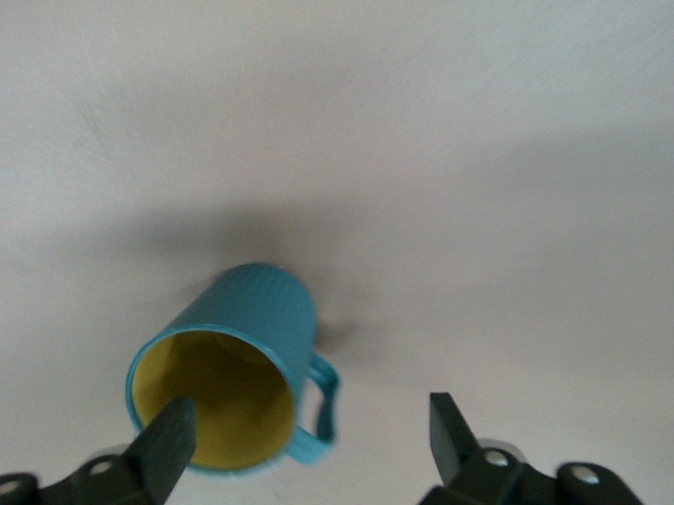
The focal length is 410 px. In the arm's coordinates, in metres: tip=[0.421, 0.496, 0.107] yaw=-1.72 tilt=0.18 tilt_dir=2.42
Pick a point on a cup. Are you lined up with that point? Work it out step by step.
Cup: pixel (237, 352)
Spot straight below the gripper: (336, 306)
Offset right in the picture ≈ -0.064 m
Offset up in the picture ≈ -0.031 m
Picture right, in the arm's axes = (cos(yaw), sin(yaw)) = (cos(-1.72), sin(-1.72)) = (-0.149, -0.989)
Picture up, in the arm's axes = (-sin(yaw), cos(yaw)) = (0.989, -0.149)
Move = offset right × picture right + offset up × picture up = -0.064 × (-0.149, -0.989) + (-0.031) × (0.989, -0.149) = (-0.021, 0.068) m
Target = tip + move = (0.421, 0.496) + (-0.021, 0.068) = (0.400, 0.564) m
Distance to move = √((-0.021)² + 0.068²) = 0.071 m
Lined up (within 0.02 m)? 0.071 ≥ 0.02, so no
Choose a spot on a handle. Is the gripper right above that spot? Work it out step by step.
Handle: pixel (308, 447)
Spot straight below the gripper: (336, 306)
Offset right in the picture ≈ -0.010 m
Offset up in the picture ≈ -0.055 m
Picture right, in the arm's axes = (cos(yaw), sin(yaw)) = (cos(-1.72), sin(-1.72)) = (-0.149, -0.989)
Picture up, in the arm's axes = (-sin(yaw), cos(yaw)) = (0.989, -0.149)
Move = offset right × picture right + offset up × picture up = -0.010 × (-0.149, -0.989) + (-0.055) × (0.989, -0.149) = (-0.053, 0.018) m
Target = tip + move = (0.421, 0.496) + (-0.053, 0.018) = (0.368, 0.514) m
Distance to move = √((-0.053)² + 0.018²) = 0.056 m
Lined up (within 0.02 m)? 0.056 ≥ 0.02, so no
